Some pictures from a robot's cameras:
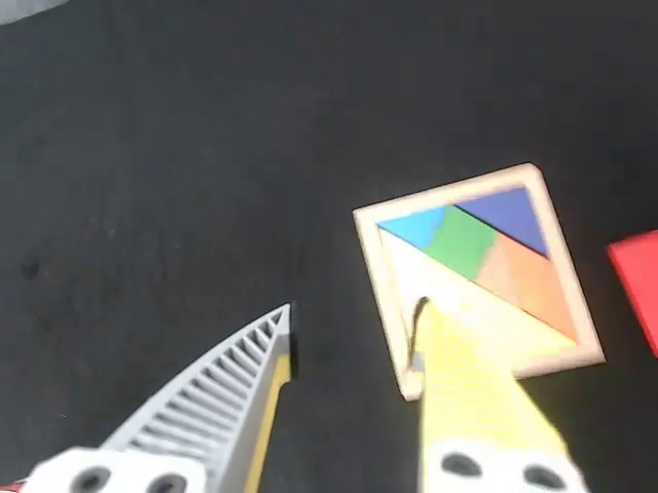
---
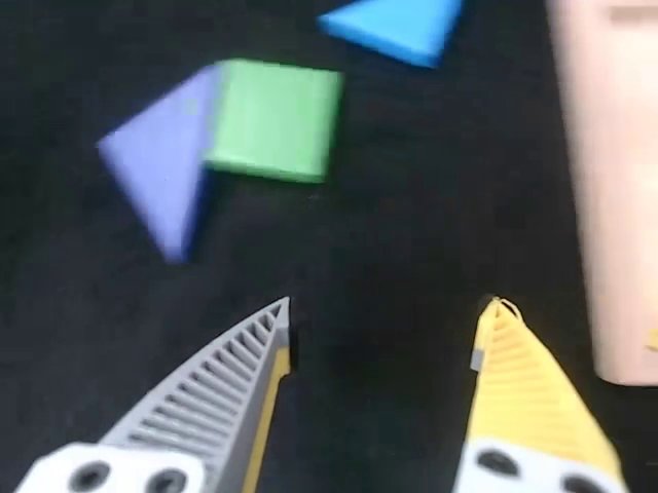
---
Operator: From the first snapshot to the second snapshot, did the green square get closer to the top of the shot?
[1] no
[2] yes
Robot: 2
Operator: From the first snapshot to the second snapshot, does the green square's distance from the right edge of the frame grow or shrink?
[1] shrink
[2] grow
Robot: 2
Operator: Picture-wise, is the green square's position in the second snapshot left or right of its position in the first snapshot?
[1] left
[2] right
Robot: 1
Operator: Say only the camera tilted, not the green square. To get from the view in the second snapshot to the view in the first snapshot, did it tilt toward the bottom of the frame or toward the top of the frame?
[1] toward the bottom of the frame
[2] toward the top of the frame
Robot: 2
